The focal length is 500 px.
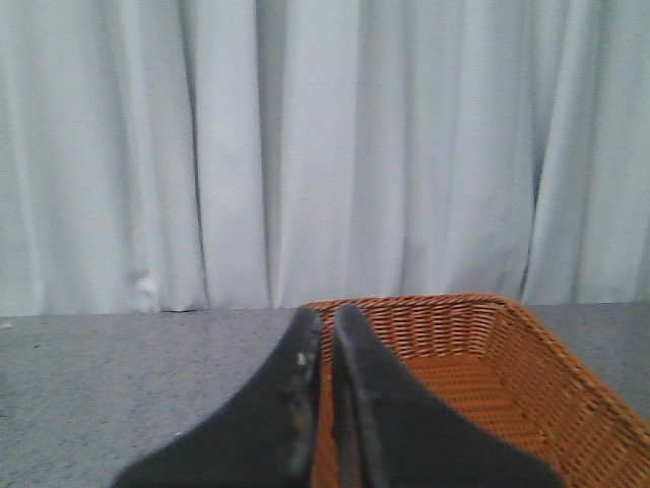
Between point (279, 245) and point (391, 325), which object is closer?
point (391, 325)

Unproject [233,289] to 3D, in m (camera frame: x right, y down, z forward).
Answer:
(-0.125, 0.088, 0.675)

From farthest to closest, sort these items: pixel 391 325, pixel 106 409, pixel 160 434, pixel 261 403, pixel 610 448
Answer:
pixel 391 325 → pixel 106 409 → pixel 160 434 → pixel 610 448 → pixel 261 403

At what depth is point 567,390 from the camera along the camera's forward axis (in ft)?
1.346

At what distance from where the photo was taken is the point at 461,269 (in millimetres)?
672

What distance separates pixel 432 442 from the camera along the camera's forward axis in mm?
61

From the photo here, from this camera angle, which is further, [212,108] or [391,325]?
[212,108]

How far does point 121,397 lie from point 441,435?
0.506m

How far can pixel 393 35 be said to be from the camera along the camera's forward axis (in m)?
0.606

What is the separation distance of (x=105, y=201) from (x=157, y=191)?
0.075m

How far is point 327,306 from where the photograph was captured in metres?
0.521

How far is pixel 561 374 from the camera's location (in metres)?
0.425

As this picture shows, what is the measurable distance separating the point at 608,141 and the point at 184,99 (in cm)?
55.5

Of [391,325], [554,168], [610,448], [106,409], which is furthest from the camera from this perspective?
[554,168]

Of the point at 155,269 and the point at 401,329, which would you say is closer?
the point at 401,329

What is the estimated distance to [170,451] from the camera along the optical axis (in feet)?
0.180

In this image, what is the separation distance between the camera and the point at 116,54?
588mm

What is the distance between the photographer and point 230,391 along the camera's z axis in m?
0.504

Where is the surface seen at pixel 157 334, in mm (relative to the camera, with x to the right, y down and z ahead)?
(-206, 137, 619)

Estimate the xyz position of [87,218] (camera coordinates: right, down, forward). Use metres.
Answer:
(-0.302, -0.007, 0.641)

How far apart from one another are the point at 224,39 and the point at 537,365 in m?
0.474

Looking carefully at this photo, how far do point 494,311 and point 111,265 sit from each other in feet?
1.571

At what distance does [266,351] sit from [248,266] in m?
0.127
